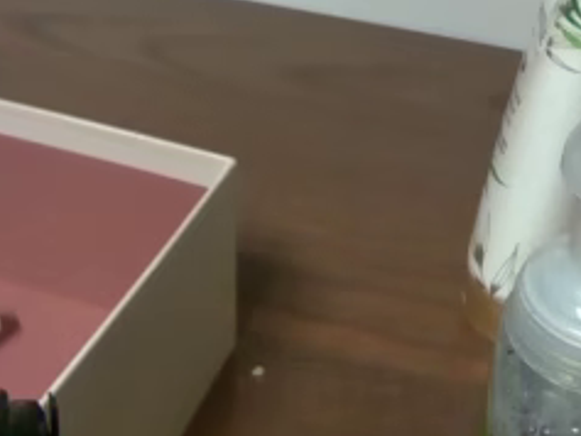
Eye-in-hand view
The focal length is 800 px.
the surface at (x=503, y=265) further from lens than the surface at (x=469, y=219)
A: No
B: Yes

A

Give me the range from the camera to the surface at (x=185, y=324).
A: 15.4 centimeters
B: 26.5 centimeters

B

Is the surface at (x=273, y=285) located more distant from the camera compared to the surface at (x=69, y=165)?
A: Yes
B: No

A

camera distance: the surface at (x=236, y=317) less than the surface at (x=368, y=209)?
A: No
B: Yes

B

